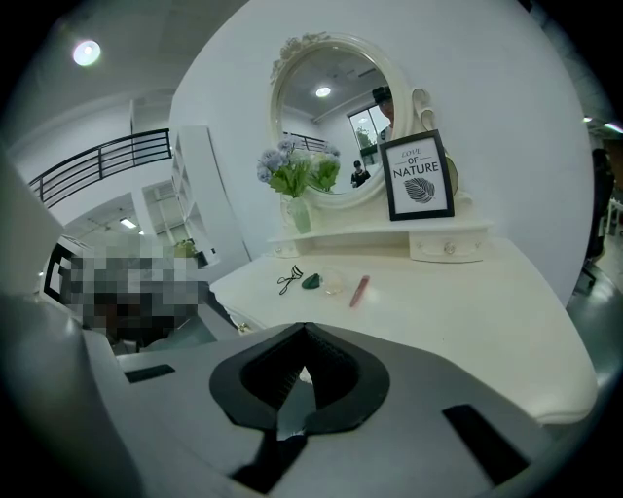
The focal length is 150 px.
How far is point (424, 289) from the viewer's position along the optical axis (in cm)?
21.8

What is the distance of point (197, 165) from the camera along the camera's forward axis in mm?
859

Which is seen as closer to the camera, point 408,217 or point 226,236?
point 408,217

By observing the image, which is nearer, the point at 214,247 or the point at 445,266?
the point at 445,266

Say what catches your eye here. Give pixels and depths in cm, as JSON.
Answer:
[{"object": "pink stick", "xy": [359, 289], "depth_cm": 28.0}, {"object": "black eyelash curler", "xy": [289, 281], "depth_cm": 40.5}]

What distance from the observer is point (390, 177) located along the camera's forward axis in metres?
0.321

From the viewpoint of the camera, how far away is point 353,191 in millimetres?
436

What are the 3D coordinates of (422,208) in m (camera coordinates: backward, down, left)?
(-0.287, -0.099, -0.264)

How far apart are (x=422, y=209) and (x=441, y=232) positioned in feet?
0.245

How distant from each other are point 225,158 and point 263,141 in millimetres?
482

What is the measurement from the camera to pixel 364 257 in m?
0.412

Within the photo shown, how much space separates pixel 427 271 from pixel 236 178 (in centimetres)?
110.5

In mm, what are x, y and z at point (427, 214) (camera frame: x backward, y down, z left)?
(-282, -84, -272)

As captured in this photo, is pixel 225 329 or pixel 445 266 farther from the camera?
pixel 225 329

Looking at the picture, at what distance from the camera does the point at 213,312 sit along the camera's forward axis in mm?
987

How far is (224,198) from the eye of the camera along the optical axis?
1.040 meters

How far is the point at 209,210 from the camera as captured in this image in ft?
3.173

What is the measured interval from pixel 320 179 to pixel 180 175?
1.289 m
